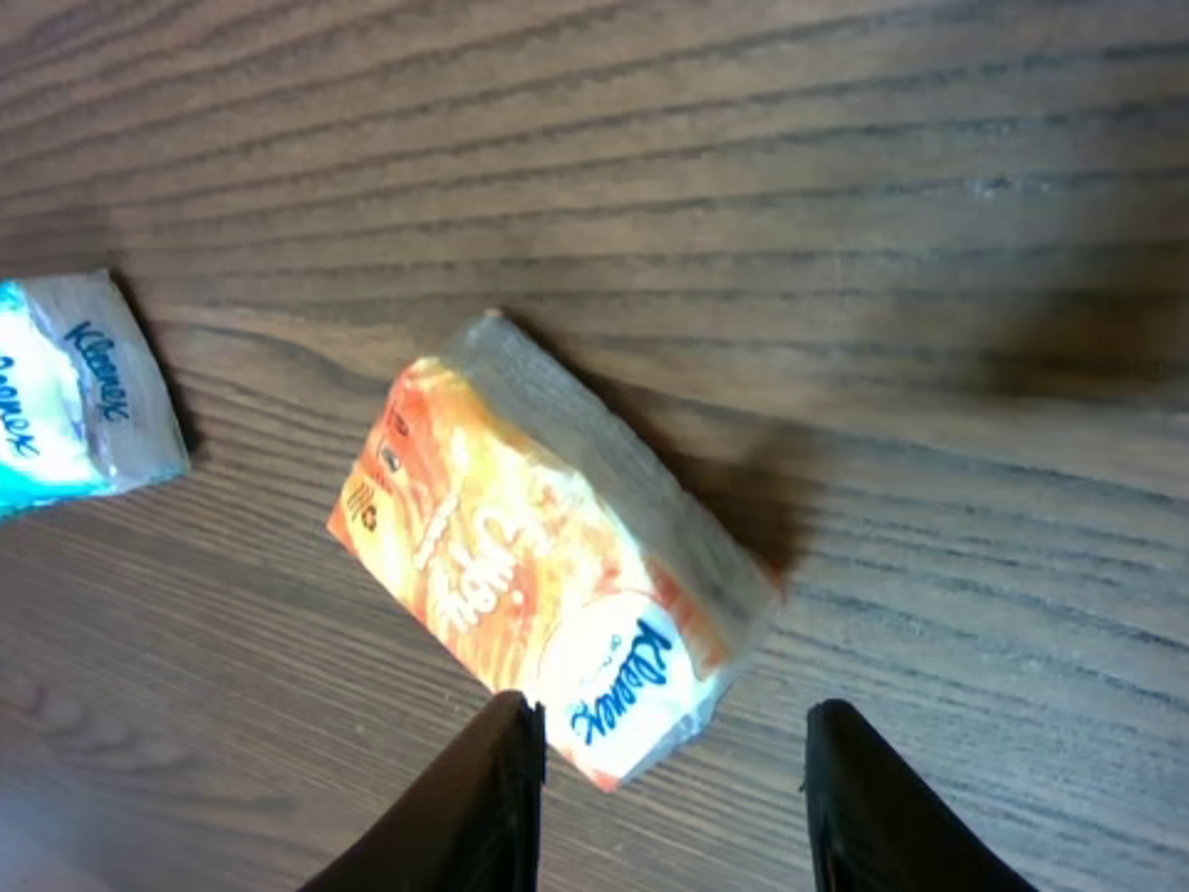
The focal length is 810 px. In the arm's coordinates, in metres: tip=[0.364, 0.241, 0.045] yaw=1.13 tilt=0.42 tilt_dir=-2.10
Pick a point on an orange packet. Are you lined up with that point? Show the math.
Orange packet: pixel (516, 516)
Where the gripper would land: (815, 544)
Error right in the picture: about -0.041 m
Error up in the picture: about 0.009 m
Picture right, in the arm's axes = (cos(yaw), sin(yaw)) = (cos(1.13), sin(1.13)) = (0.427, 0.904)
Picture up, in the arm's axes = (-sin(yaw), cos(yaw)) = (-0.904, 0.427)
Move = error right * picture right + error up * picture up = -0.041 * (0.427, 0.904) + 0.009 * (-0.904, 0.427) = (-0.026, -0.033) m
New position = tip + move = (0.364, 0.241) + (-0.026, -0.033) = (0.338, 0.208) m
Length of the move = sqrt((-0.026)^2 + (-0.033)^2) = 0.042 m
Lined up (within 0.02 m)? 0.042 >= 0.02, so no
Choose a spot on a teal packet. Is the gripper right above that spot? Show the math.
Teal packet: pixel (43, 422)
Where the gripper would land: (815, 544)
Error right in the picture: about -0.172 m
Error up in the picture: about 0.004 m
Picture right, in the arm's axes = (cos(yaw), sin(yaw)) = (cos(1.13), sin(1.13)) = (0.427, 0.904)
Picture up, in the arm's axes = (-sin(yaw), cos(yaw)) = (-0.904, 0.427)
Move = error right * picture right + error up * picture up = -0.172 * (0.427, 0.904) + 0.004 * (-0.904, 0.427) = (-0.077, -0.154) m
New position = tip + move = (0.364, 0.241) + (-0.077, -0.154) = (0.287, 0.087) m
Length of the move = sqrt((-0.077)^2 + (-0.154)^2) = 0.172 m
Lined up (within 0.02 m)? 0.172 >= 0.02, so no
